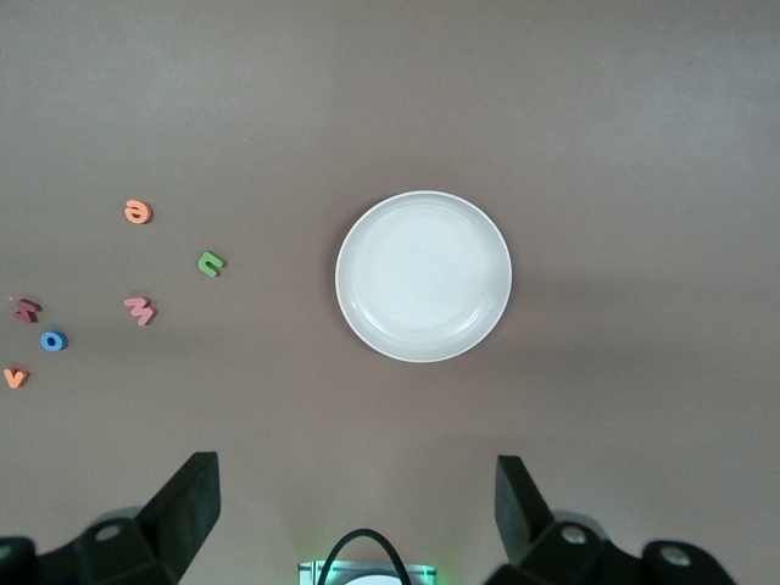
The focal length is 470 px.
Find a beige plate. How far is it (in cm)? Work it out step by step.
Pixel: (422, 276)
Opposite edges: (335, 276), (512, 276)
Size in the image = 512 - 335 = 177 px
Actual size ≈ 19.9 cm
Depth = focal length · actual size / size in the image = 470 · 19.9 / 177 = 52.8 cm
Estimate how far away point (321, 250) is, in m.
0.544
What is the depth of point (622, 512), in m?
0.644
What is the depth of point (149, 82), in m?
0.493
